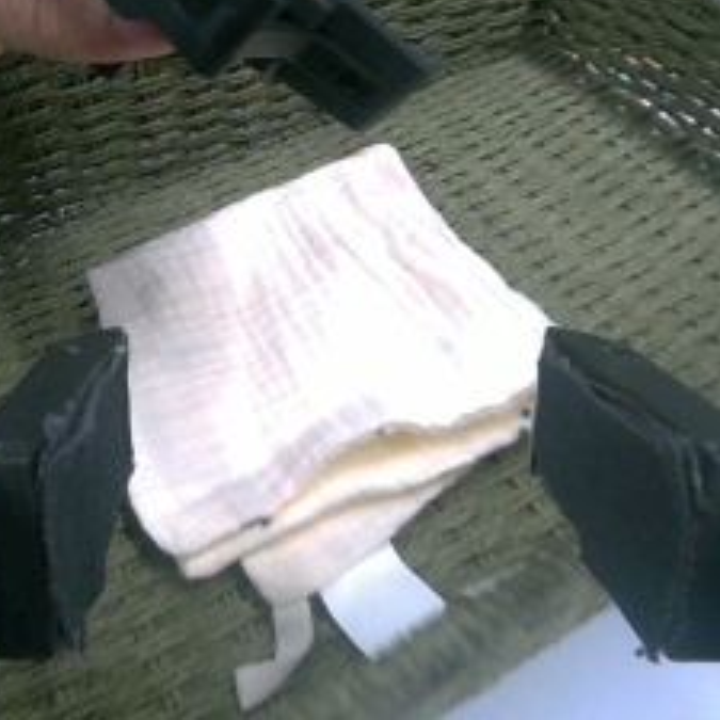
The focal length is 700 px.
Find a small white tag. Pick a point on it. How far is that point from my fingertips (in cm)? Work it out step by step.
Where the fingertips would meet: pixel (329, 376), depth: about 11.2 cm
Small white tag: pixel (382, 603), depth: about 20.8 cm
Ahead = object depth - fingertip depth = 20.8 - 11.2 = 9.6 cm
Right of the fingertips: about 2.4 cm
Down from the fingertips: about 7.4 cm
Distance = sqrt(ahead^2 + right^2 + down^2) = sqrt(9.6^2 + 2.4^2 + 7.4^2) = 12.4 cm
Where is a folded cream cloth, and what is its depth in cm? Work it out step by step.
Location: (318, 350)
Opposite edges: (131, 494), (452, 234)
Size in pixels = sqrt((452 - 131)^2 + (494 - 234)^2) = 413 px
True size: about 14.5 cm
Distance from the camera = focal length * true size / size in pixels = 700 * 14.5 / 413 = 24.6 cm
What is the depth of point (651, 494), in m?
0.075
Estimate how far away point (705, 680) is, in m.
0.197
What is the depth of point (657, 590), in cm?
7.4
